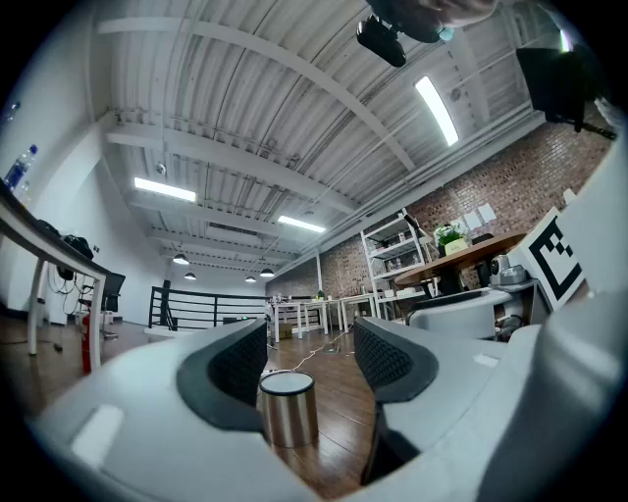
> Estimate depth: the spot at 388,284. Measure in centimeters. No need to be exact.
Roughly 285 cm.
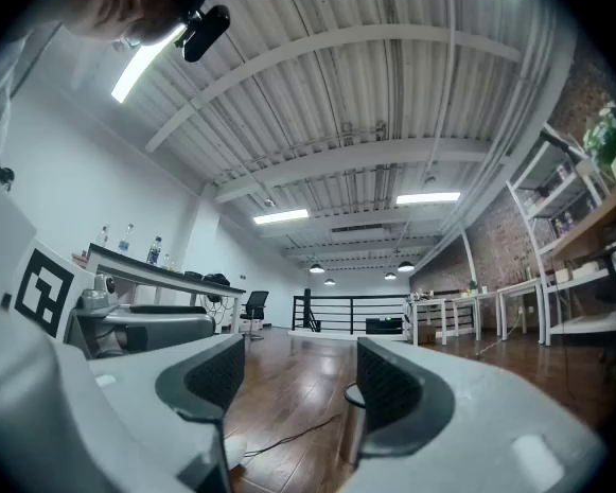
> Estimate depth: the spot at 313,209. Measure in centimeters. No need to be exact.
Roughly 385 cm.
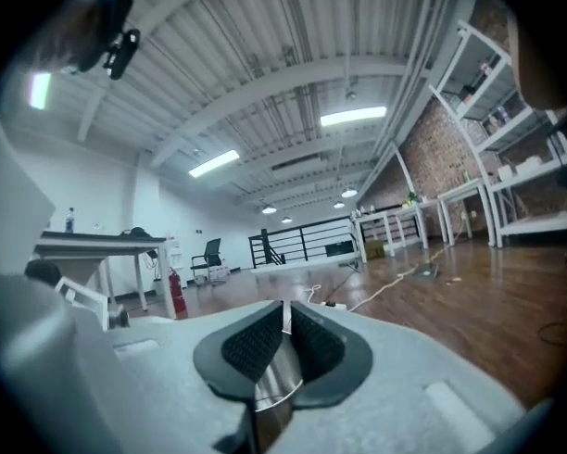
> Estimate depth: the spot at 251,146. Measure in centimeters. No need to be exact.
Roughly 303 cm.
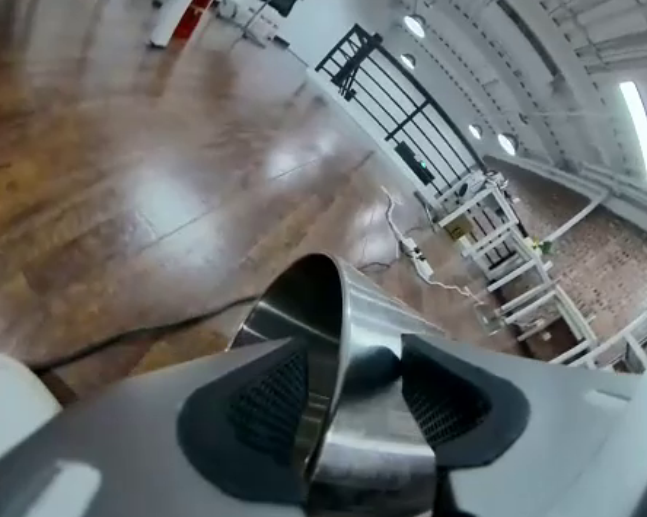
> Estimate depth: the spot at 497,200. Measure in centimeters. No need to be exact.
Roughly 182 cm.
